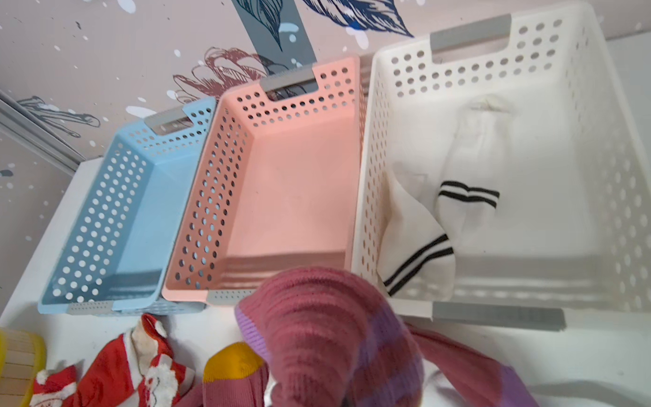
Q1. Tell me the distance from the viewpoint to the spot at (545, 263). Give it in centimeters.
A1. About 29.7 cm from the camera.

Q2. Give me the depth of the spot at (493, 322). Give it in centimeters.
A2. 22.1 cm.

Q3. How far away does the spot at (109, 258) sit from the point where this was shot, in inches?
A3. I'd say 18.8 in.

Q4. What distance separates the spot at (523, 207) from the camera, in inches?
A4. Roughly 12.9 in.

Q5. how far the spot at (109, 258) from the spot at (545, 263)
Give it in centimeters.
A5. It's about 56.9 cm.

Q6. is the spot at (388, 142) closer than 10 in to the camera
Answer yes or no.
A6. No

